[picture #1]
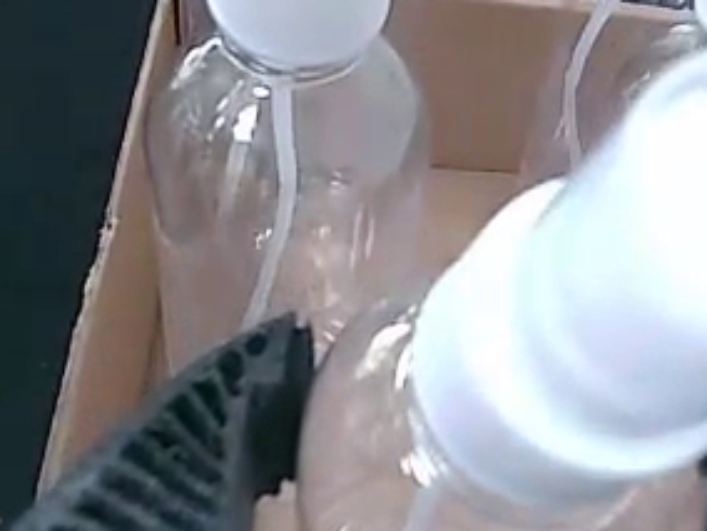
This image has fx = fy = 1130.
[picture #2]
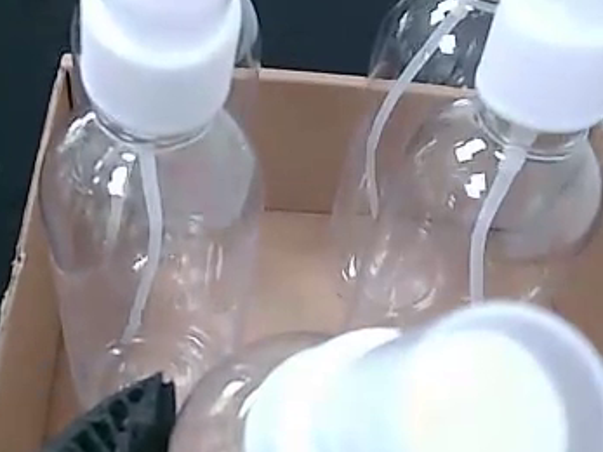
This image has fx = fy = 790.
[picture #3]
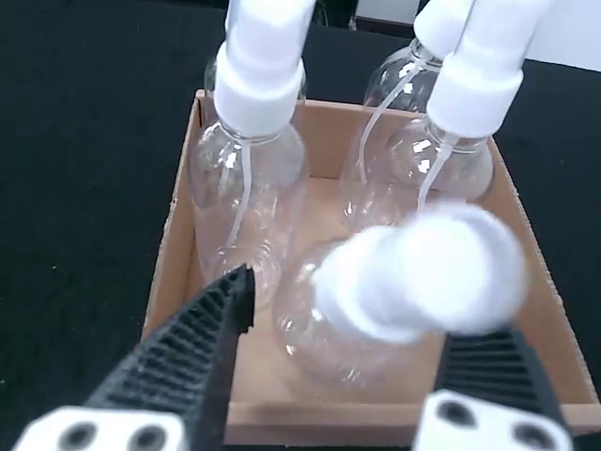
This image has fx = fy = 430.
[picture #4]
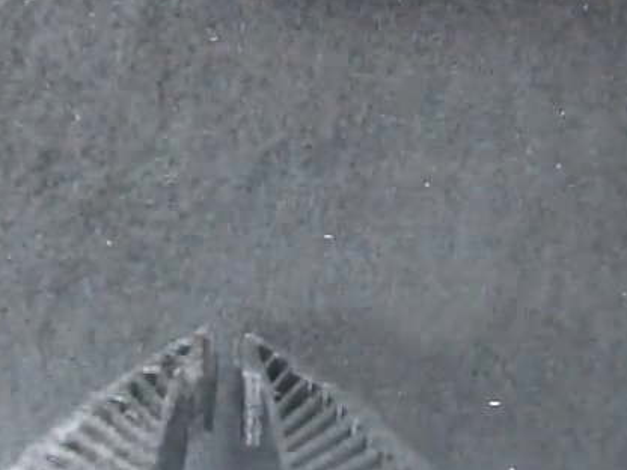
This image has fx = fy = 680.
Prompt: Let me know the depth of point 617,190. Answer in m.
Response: approximately 0.162 m

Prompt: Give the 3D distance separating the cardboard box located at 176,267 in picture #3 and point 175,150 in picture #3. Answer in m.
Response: approximately 0.111 m

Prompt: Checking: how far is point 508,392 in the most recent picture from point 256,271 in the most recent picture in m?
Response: approximately 0.061 m

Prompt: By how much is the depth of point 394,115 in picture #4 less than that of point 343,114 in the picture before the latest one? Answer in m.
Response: 0.069 m

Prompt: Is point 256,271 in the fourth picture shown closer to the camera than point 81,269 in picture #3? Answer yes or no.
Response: yes

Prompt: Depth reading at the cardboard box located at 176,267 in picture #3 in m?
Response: approximately 0.177 m

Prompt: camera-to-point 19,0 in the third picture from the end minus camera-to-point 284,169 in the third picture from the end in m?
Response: approximately 0.066 m

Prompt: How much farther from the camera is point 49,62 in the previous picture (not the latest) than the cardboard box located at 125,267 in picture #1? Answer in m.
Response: 0.101 m

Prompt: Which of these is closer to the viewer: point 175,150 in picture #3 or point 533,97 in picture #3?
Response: point 175,150 in picture #3

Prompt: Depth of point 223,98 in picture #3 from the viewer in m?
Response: approximately 0.113 m

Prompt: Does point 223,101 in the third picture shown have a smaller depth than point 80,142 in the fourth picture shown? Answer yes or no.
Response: yes

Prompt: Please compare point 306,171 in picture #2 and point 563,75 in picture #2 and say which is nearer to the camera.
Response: point 563,75 in picture #2

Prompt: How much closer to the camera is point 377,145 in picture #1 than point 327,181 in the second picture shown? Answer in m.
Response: 0.102 m

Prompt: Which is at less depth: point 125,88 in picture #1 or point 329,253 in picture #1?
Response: point 329,253 in picture #1

